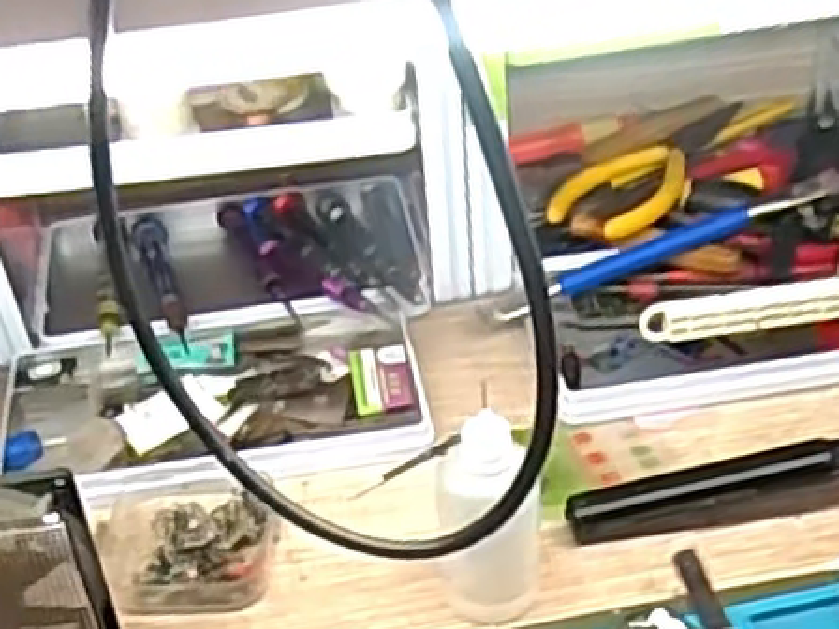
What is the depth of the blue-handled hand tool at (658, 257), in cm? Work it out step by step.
Opposite edges: (493, 318), (829, 189)
True size across the line of sight: about 16.1 cm
Size in the image = sqrt((829 - 493)^2 + (318 - 189)^2) = 360 px
Focal length: about 1210 px
Distance = focal length * true size / size in the image = 1210 * 16.1 / 360 = 54.1 cm
